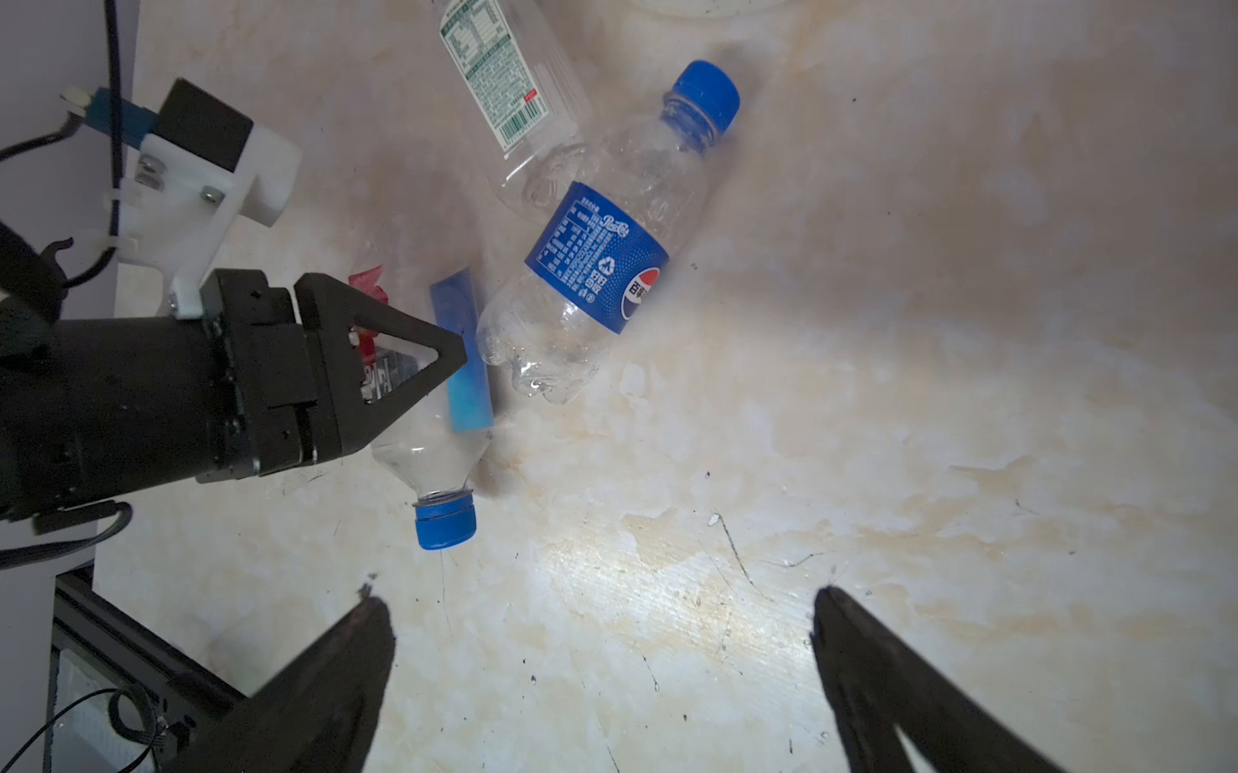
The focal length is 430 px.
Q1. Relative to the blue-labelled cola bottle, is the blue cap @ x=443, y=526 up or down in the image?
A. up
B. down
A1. B

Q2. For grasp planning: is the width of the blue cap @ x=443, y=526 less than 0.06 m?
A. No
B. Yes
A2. B

